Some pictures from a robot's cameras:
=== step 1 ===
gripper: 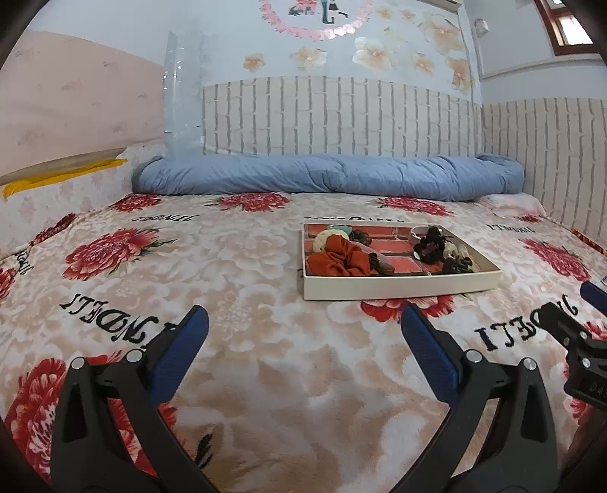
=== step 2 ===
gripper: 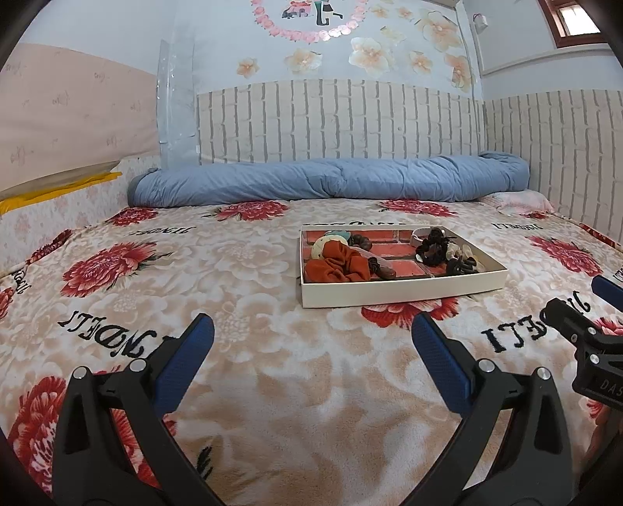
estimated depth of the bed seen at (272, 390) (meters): 0.176
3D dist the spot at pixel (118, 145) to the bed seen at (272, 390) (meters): 1.223
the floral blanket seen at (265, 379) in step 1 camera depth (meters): 0.176
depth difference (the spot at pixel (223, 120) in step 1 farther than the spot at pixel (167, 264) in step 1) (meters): 0.837
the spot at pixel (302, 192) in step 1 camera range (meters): 0.919
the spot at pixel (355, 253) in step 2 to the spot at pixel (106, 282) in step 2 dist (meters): 0.445
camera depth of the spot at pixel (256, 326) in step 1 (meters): 0.242
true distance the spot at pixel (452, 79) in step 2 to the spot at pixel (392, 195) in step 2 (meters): 1.038
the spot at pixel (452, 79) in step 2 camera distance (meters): 1.035
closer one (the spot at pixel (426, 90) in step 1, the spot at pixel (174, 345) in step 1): spot at pixel (174, 345) in step 1
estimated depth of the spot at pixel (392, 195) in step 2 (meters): 0.892
